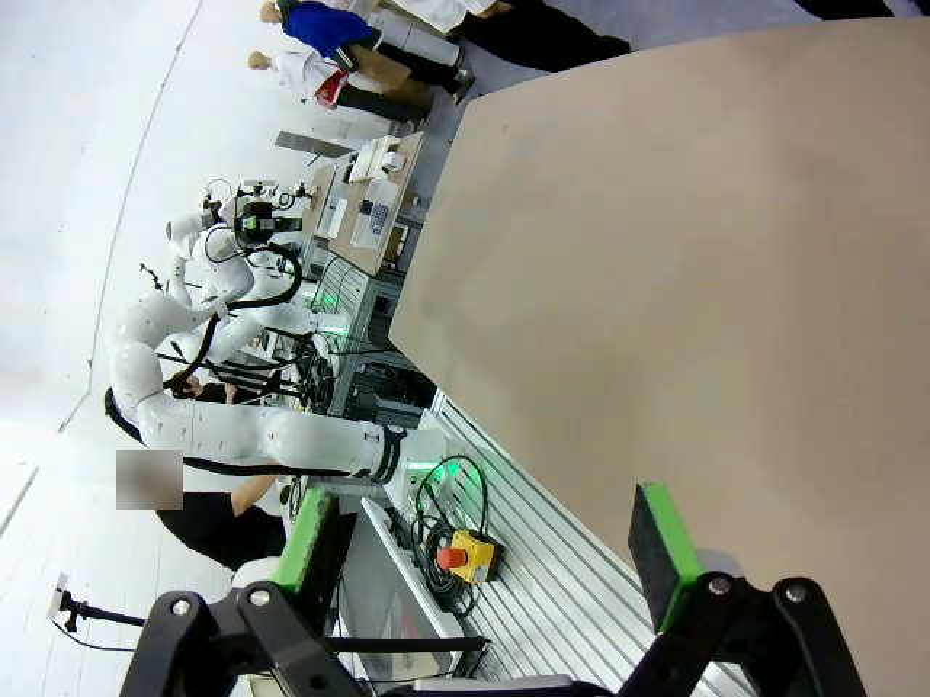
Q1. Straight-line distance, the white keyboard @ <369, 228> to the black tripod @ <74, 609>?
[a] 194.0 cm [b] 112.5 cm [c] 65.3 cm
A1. a

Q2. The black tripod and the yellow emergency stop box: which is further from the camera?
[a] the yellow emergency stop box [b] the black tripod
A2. a

